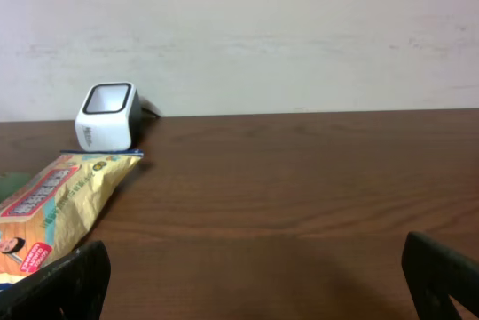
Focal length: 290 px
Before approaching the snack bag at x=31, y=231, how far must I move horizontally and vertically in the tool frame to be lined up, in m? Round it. 0.21 m left, then 0.11 m down
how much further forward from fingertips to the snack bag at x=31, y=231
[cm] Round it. 15 cm
